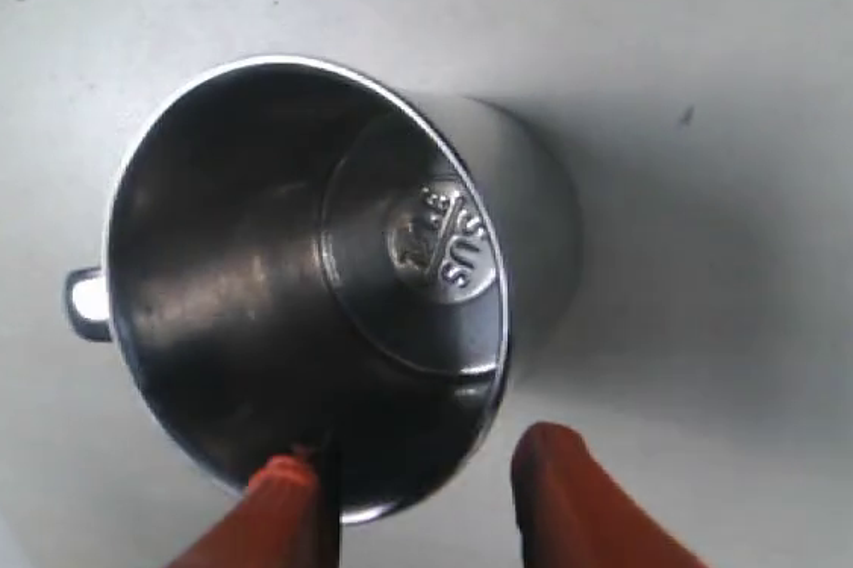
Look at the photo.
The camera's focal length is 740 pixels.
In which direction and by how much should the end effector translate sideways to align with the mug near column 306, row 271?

3.5 centimetres to the left

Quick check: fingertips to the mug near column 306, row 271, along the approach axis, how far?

9.0 centimetres

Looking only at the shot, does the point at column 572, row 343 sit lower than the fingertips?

no

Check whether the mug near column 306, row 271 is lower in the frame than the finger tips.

no

